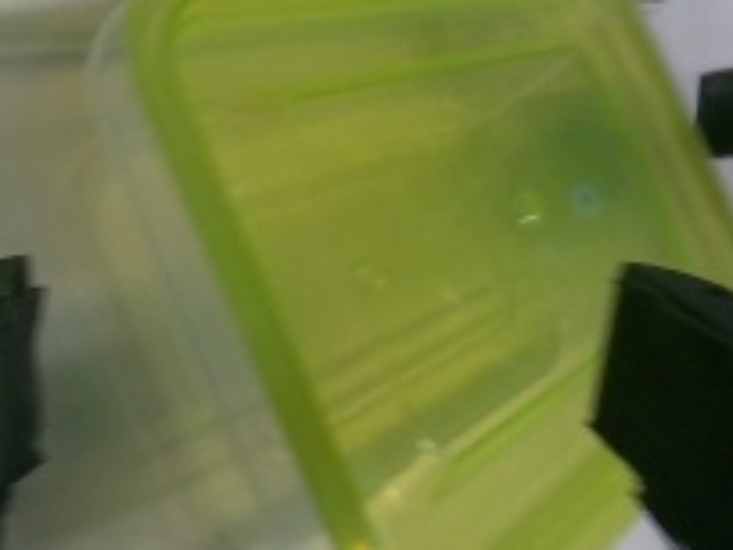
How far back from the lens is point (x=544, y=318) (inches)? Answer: 9
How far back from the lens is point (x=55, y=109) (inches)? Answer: 6
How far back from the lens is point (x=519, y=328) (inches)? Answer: 8
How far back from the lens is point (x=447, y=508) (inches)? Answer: 7
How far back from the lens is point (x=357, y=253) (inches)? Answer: 7
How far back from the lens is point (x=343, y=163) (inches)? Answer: 7
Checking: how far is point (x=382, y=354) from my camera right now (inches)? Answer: 7
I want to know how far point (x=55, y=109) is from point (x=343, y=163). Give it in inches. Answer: 3
